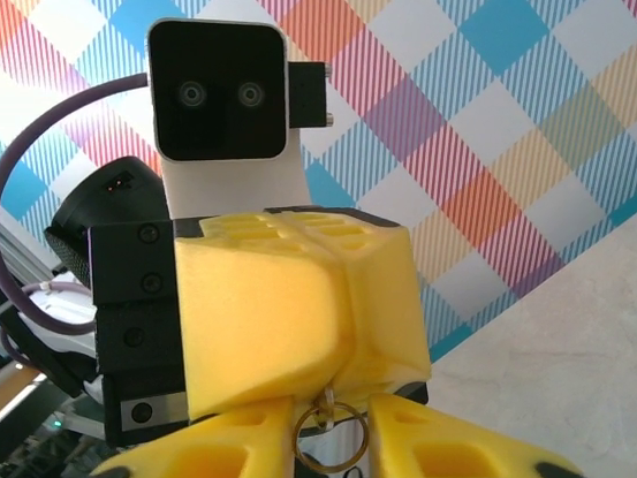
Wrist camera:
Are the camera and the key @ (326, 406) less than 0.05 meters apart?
no

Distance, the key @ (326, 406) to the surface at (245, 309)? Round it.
0.03 meters

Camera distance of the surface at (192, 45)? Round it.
0.14 meters

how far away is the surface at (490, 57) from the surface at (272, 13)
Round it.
0.31 meters

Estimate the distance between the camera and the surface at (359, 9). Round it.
0.62 meters

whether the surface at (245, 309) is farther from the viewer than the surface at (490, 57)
no

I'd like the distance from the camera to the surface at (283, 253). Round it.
0.08 meters

